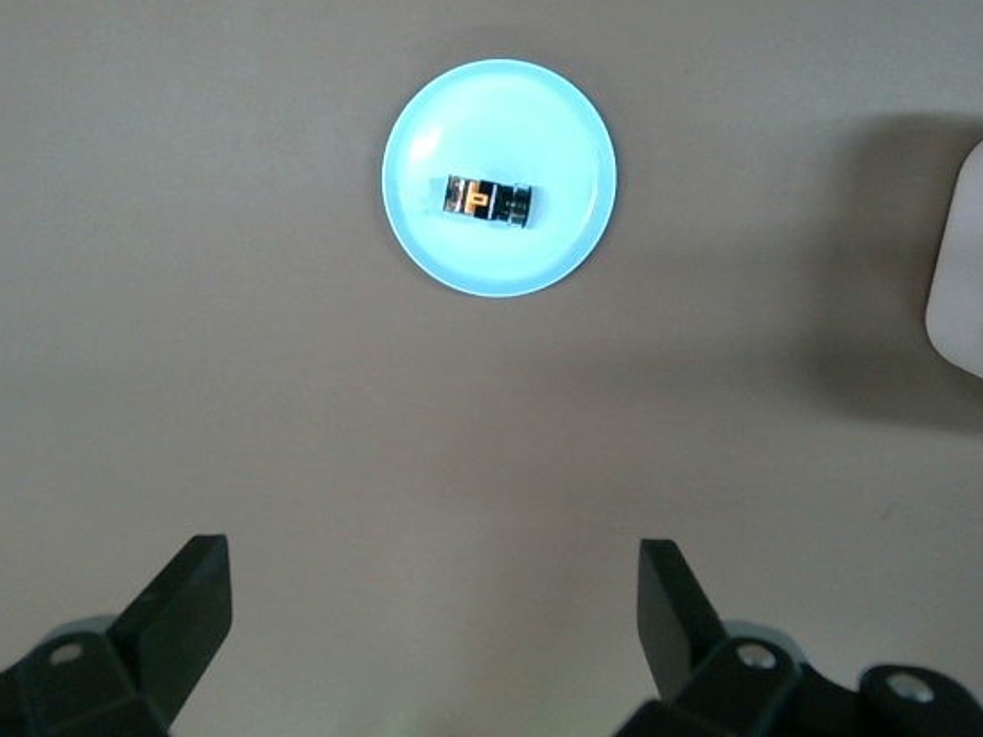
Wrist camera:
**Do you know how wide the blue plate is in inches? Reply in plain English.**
roughly 7.3 inches

